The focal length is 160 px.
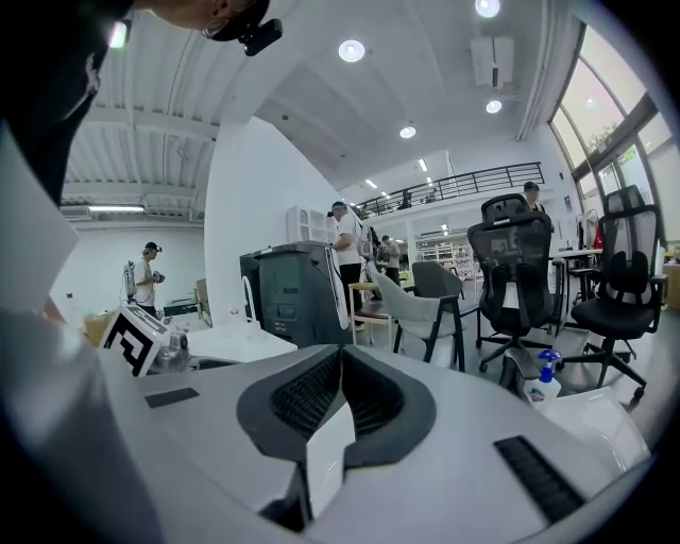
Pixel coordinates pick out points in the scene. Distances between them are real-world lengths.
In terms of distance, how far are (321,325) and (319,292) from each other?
0.250m

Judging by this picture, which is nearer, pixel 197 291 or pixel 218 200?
pixel 218 200

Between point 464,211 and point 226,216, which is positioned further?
point 464,211

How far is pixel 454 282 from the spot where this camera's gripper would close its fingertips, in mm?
1117

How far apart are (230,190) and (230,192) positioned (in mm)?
23

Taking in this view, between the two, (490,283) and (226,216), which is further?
(226,216)

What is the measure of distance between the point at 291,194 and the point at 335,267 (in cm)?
218.6

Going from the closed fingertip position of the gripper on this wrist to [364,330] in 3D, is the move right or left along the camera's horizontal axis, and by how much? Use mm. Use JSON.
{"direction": "right", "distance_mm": 297}

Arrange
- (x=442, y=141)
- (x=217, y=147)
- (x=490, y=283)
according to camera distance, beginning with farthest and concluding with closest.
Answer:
(x=442, y=141)
(x=217, y=147)
(x=490, y=283)

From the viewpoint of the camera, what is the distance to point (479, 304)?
916 mm

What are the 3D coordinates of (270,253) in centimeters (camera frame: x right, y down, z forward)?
(-52.6, -10.4, 112.9)

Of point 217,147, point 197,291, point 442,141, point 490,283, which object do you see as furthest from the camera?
point 442,141

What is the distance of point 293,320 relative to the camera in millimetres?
1110

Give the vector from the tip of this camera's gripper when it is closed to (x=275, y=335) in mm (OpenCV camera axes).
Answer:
(-518, 489, 1068)

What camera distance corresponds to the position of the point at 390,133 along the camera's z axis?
176.51 inches

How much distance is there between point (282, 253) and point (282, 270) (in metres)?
0.127

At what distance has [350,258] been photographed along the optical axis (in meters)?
1.748

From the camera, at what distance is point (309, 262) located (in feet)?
3.808

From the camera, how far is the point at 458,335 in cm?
71.9

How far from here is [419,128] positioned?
400.4 centimetres

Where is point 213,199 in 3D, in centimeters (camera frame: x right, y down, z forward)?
(-106.3, -56.5, 106.3)

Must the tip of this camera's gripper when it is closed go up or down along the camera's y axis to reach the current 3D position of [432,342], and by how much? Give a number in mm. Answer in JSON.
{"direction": "down", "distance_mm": 340}

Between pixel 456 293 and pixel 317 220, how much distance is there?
2.607 metres

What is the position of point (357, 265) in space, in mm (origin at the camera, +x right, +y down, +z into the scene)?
(178, -26, 1780)

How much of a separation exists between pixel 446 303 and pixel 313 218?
2658mm

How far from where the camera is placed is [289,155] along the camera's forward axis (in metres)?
2.989

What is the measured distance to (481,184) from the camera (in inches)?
156.56
